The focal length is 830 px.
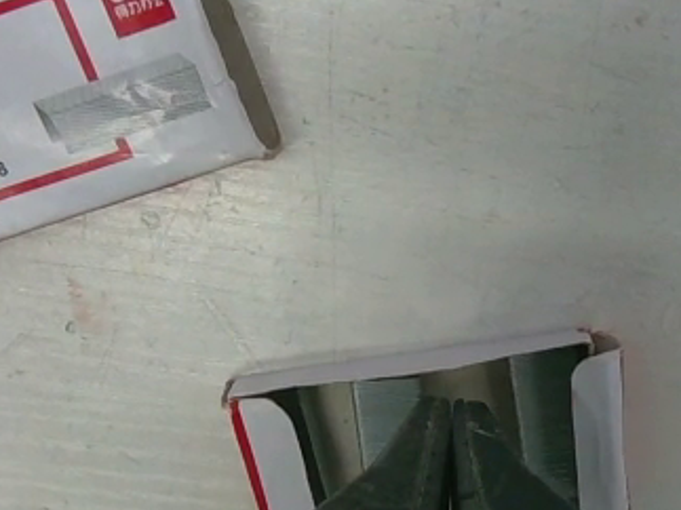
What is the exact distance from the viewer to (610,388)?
145 millimetres

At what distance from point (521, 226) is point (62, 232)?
0.08 metres

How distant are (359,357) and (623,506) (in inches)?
2.32

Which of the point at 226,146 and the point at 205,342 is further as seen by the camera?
the point at 205,342

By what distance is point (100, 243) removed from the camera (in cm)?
15.4

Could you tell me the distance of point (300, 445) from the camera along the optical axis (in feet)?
0.49

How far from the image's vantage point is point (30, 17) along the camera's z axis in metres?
0.13

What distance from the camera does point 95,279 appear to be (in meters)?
0.16

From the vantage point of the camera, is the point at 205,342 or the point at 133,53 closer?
the point at 133,53

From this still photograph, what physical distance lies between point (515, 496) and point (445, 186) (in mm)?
63

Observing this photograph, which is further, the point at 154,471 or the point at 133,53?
the point at 154,471

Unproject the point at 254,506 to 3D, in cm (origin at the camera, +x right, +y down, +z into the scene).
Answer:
(-1.7, 5.1, 16.8)

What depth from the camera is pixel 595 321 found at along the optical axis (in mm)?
146

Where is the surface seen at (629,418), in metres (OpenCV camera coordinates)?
(0.055, 0.031, 0.151)

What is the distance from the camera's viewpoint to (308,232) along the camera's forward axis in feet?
0.49

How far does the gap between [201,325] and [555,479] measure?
72mm

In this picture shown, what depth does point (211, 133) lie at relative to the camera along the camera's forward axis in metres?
0.13

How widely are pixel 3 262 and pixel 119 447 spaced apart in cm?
4.1

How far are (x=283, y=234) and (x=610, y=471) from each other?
0.244 feet

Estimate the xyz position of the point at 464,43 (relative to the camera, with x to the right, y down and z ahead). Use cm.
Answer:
(2.0, -3.4, 13.5)

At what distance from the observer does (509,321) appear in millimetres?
148
